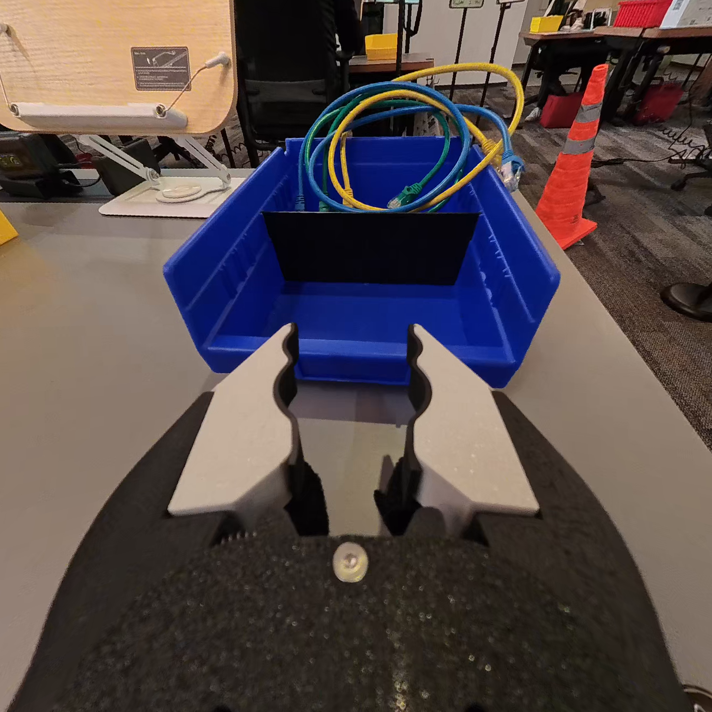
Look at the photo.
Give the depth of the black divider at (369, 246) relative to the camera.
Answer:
28.8 cm
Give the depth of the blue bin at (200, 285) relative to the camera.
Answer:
19.4 cm
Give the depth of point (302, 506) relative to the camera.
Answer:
17.6 cm
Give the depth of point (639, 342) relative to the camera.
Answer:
114.0 cm
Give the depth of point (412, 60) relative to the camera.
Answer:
168.8 cm
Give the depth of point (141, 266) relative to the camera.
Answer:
36.6 cm
